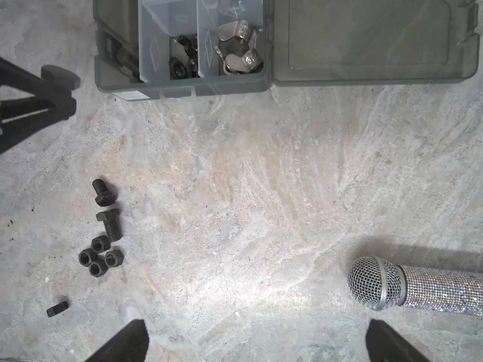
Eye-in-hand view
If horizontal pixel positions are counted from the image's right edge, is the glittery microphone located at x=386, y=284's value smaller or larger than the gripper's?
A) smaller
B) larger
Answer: A) smaller
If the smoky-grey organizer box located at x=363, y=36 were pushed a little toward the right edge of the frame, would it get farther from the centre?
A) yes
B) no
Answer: A) yes
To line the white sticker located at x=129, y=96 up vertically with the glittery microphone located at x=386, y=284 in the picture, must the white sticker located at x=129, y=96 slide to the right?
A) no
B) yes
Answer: B) yes
